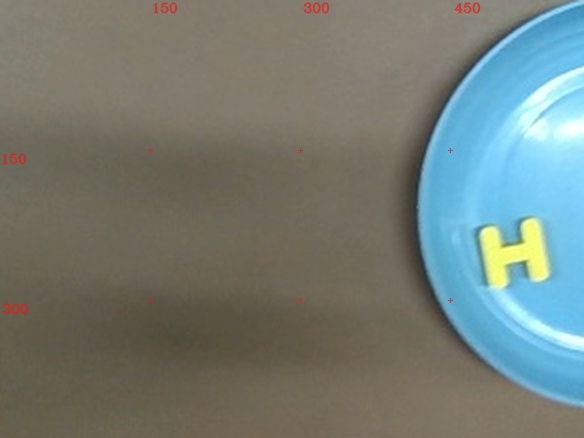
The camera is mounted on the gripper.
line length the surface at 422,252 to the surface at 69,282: 183 millimetres
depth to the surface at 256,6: 380 millimetres
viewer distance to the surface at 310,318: 397 millimetres
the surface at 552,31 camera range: 346 millimetres
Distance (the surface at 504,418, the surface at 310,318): 114 millimetres
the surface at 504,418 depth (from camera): 389 millimetres
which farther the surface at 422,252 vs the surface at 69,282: The surface at 69,282
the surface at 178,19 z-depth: 386 millimetres
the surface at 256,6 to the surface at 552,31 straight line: 141 millimetres
